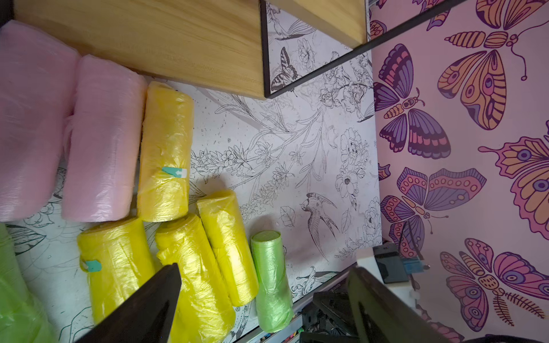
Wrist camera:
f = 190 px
(1) If the green roll seen at (273, 299) were exchanged with the pink roll seen at (103, 126), would the green roll seen at (273, 299) have to travel leftward in the camera's view?
Solution: Yes
(2) If fog creeps into the image from the top edge, which of the pink roll seen at (103, 126) or the yellow roll seen at (163, 193) is swallowed first?
Solution: The pink roll
(3) To make space for a caption beside the green roll seen at (273, 299), away from the pink roll seen at (103, 126), should the image be padded on the left or right edge?
Solution: Right
(4) If you ran a tape measure from the lens to each object, which of the green roll seen at (273, 299) or the pink roll seen at (103, 126) would give the smaller reading?
Solution: The pink roll
(5) If the robot must leave behind whichever item appears nearer the bottom of the photo, which of the pink roll seen at (103, 126) or the yellow roll seen at (163, 193) does it take?
Solution: The pink roll
(6) If the camera fired its flash, would the green roll seen at (273, 299) catch more of that light than the pink roll seen at (103, 126)?
Solution: No
